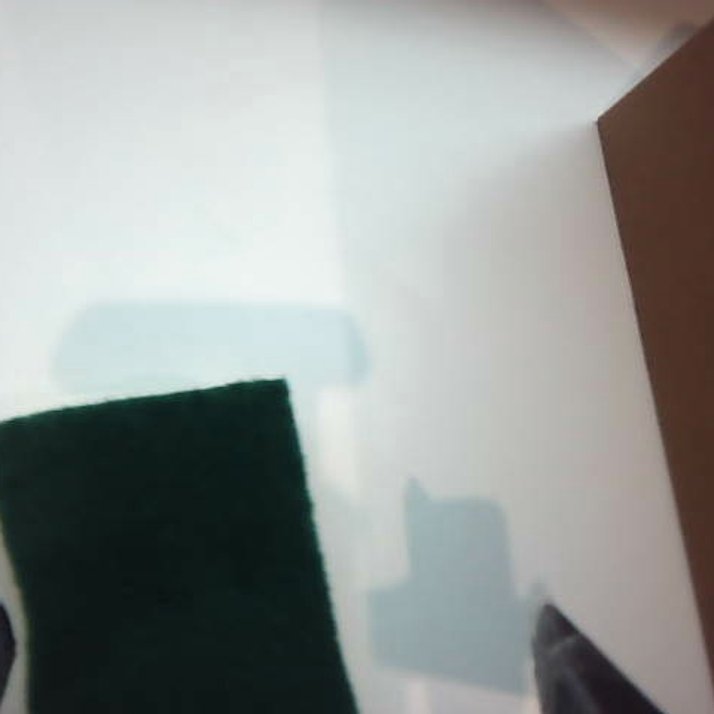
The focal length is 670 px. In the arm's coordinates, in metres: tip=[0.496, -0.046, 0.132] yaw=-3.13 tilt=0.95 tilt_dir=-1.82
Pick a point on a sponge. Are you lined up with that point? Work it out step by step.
Sponge: pixel (156, 524)
Going straight down, the gripper lands at: (197, 631)
Gap right in the picture ~ -0.012 m
Gap up in the picture ~ 0.021 m
Picture right, in the arm's axes = (cos(yaw), sin(yaw)) = (cos(-3.13), sin(-3.13)) = (-1.000, -0.012)
Picture up, in the arm's axes = (-sin(yaw), cos(yaw)) = (0.012, -1.000)
Move = gap right * picture right + gap up * picture up = -0.012 * (-1.000, -0.012) + 0.021 * (0.012, -1.000) = (0.012, -0.021) m
Goal = tip + move = (0.496, -0.046) + (0.012, -0.021) = (0.508, -0.067) m
Distance to move = sqrt(0.012**2 + (-0.021)**2) = 0.024 m
Lined up (within 0.02 m)? 0.024 >= 0.02, so no
